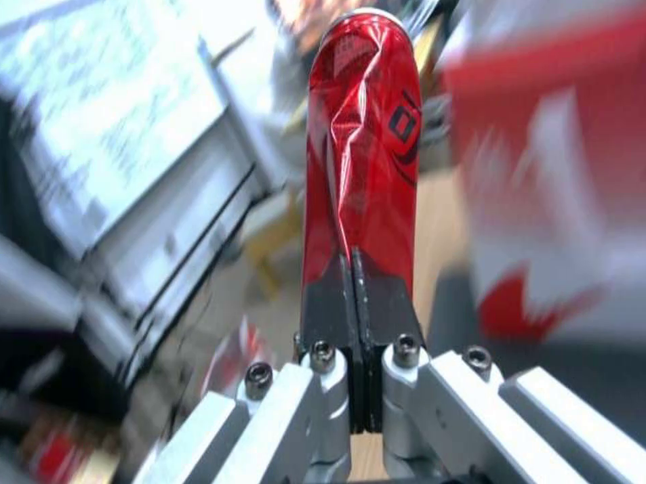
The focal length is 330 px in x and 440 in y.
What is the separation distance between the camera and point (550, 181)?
30.4 cm

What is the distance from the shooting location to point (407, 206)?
0.17 m

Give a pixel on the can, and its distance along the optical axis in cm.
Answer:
[362,154], 16.2 cm

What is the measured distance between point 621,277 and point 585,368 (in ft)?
0.31

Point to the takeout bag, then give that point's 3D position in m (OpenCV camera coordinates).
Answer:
(560, 166), at (0.211, -0.050, 0.293)

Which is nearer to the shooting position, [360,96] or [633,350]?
[360,96]

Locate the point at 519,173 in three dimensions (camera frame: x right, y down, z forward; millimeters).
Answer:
(188, -49, 317)

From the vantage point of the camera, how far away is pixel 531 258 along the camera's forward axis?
0.36 m

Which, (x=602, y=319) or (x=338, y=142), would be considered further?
(x=602, y=319)

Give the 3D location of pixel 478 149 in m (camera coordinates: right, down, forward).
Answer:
(0.155, -0.069, 0.329)

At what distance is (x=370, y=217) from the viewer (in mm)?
159

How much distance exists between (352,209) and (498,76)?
0.22 meters

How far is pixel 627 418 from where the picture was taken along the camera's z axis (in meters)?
0.33

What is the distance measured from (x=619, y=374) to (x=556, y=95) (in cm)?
24.6

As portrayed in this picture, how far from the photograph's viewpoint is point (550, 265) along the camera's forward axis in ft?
1.16

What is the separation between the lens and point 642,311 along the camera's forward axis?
1.083ft

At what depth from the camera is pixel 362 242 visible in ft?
0.51

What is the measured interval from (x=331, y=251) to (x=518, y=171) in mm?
249

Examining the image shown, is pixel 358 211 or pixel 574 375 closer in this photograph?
pixel 358 211
